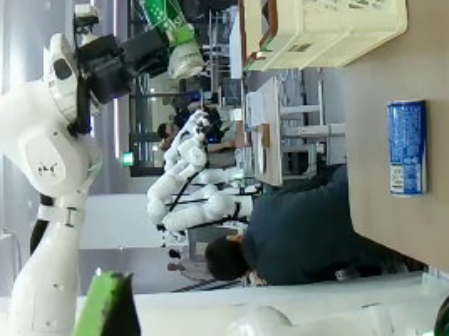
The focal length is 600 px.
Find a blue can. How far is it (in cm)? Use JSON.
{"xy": [407, 116], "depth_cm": 81.0}
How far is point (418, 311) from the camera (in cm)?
101.2
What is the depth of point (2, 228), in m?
3.42
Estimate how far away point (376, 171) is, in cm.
106.8
